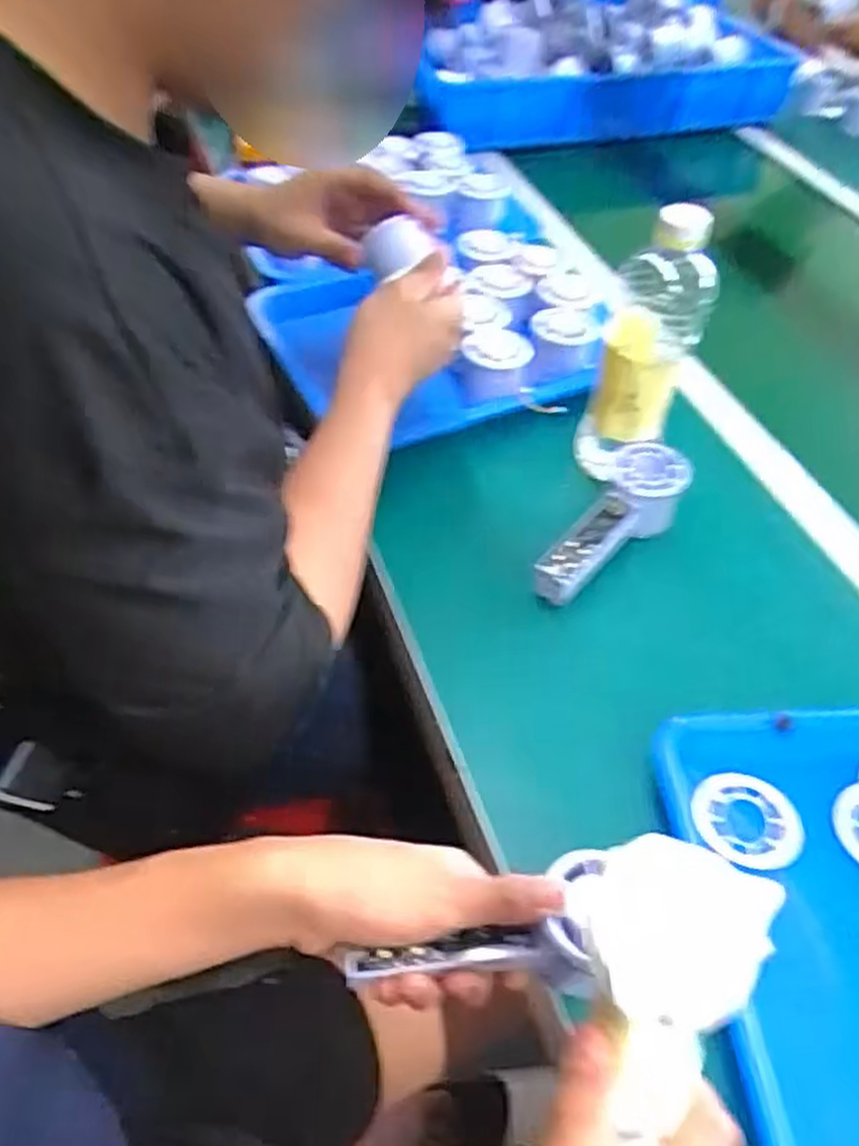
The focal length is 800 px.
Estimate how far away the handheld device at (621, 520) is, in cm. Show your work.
Opposite edges: (672, 447), (552, 606)
Real span: about 15.1 cm
Span in pixels = sqrt((672 - 552)^2 + (606 - 447)^2) = 199 px
Depth = focal length * real span / span in pixels = 800 * 15.1 / 199 = 60.7 cm
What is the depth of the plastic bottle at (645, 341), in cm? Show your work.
Opposite edges: (680, 202), (603, 482)
Real span: about 21.8 cm
Span in pixels = sqrt((680 - 603)^2 + (482 - 202)^2) = 290 px
Depth = focal length * real span / span in pixels = 800 * 21.8 / 290 = 60.1 cm
